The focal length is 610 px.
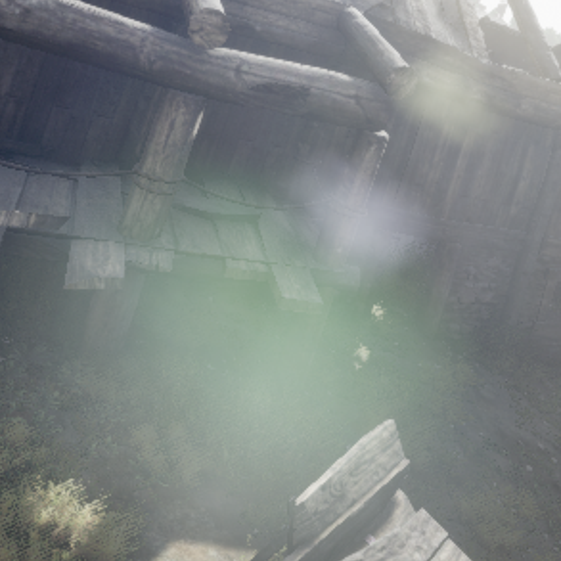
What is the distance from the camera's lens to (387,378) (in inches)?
351

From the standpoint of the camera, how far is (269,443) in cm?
686

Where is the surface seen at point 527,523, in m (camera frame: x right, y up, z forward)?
(3.09, -2.95, 7.88)

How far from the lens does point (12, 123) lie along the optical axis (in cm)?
846

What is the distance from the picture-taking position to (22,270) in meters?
8.15

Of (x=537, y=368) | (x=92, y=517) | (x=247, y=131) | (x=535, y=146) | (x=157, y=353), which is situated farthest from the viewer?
(x=537, y=368)

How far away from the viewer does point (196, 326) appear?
8.79 meters

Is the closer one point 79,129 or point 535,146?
point 79,129

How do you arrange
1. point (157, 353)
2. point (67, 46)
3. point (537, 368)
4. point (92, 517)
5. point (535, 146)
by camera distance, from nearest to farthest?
point (92, 517) → point (67, 46) → point (157, 353) → point (535, 146) → point (537, 368)

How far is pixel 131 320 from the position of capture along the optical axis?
7725mm

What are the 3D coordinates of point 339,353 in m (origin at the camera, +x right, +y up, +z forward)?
(0.98, -1.06, 9.89)

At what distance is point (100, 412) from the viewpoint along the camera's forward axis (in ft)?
21.7

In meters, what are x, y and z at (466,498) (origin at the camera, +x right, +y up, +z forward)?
(2.23, -2.50, 7.58)

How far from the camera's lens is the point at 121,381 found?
7.51 m

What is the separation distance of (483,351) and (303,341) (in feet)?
15.7

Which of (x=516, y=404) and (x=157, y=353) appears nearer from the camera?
(x=157, y=353)

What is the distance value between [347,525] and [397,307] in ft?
24.5

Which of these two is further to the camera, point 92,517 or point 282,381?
point 282,381

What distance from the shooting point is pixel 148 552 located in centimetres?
548

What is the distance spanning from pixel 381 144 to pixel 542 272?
6.14 metres

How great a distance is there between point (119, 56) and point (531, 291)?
8982 mm

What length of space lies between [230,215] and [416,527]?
4.32 m

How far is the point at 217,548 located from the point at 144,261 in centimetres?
277
